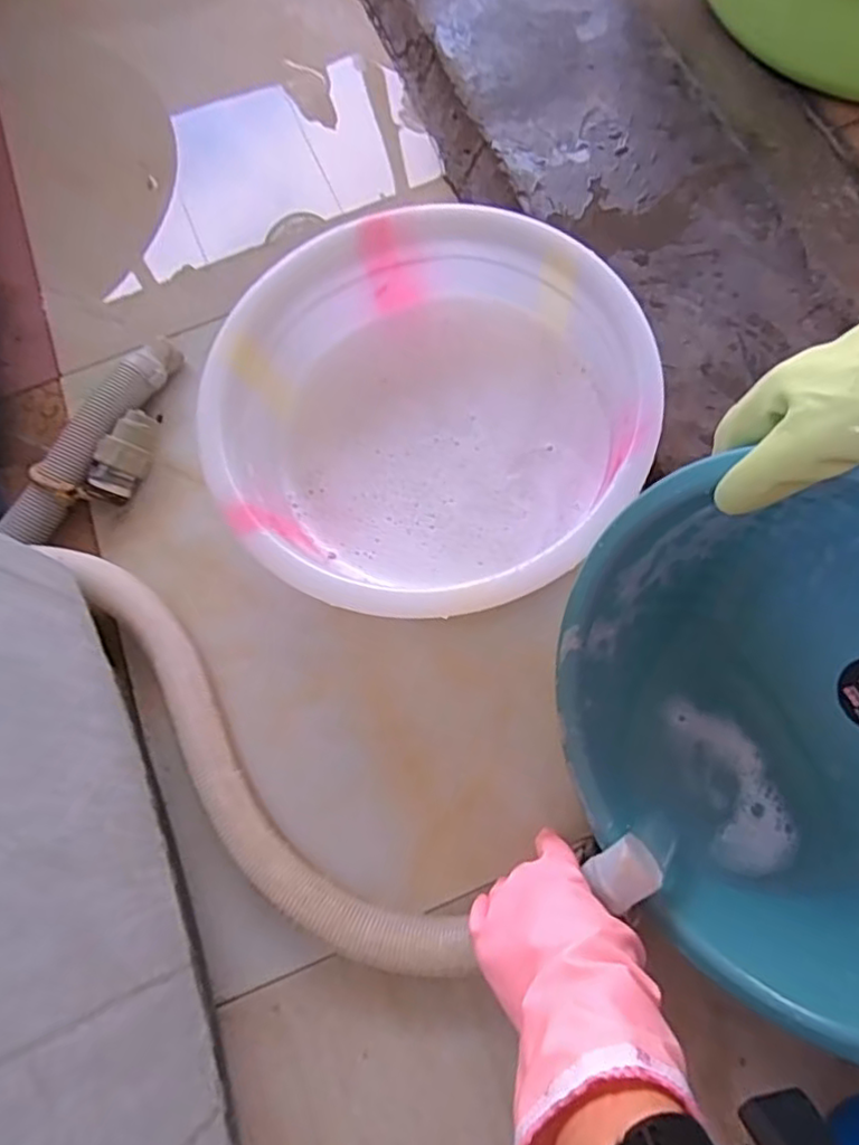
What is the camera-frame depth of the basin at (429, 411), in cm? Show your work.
Opposite edges: (195, 411), (663, 411)
Physical size across the view ≈ 38.1 cm
Apparent size = 663 - 195 = 468 px
Focal length ≈ 700 px
Depth = focal length × physical size / apparent size = 700 × 38.1 / 468 = 57.0 cm
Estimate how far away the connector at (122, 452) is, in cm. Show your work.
Opposite edges: (139, 409), (109, 502)
Physical size across the view ≈ 9.2 cm
Apparent size = √((139 - 109)² + (502 - 409)²) = 98 px
Depth = focal length × physical size / apparent size = 700 × 9.2 / 98 = 65.7 cm
